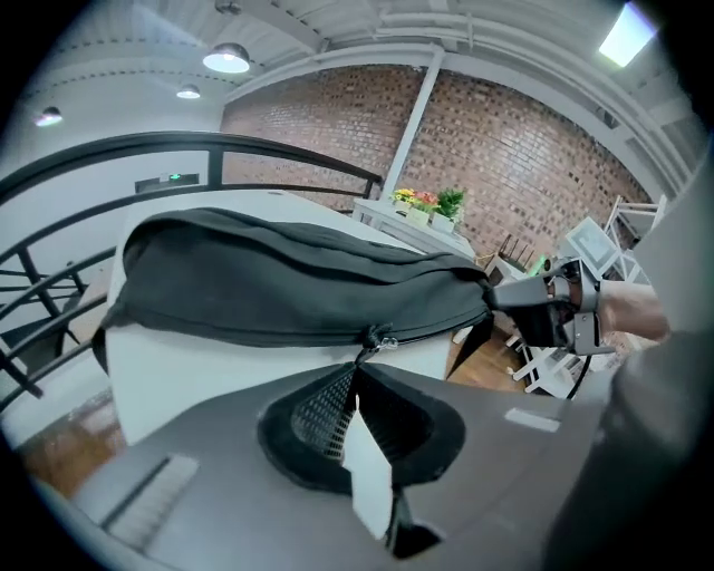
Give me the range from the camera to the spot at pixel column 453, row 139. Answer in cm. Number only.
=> 117.1
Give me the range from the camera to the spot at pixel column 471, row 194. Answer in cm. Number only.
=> 129.1
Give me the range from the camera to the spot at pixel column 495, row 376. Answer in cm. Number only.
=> 110.8
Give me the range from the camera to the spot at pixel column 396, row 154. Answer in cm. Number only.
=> 136.7
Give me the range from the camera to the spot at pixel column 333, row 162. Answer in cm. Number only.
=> 102.2
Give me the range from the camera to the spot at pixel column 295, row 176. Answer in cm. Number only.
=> 226.5
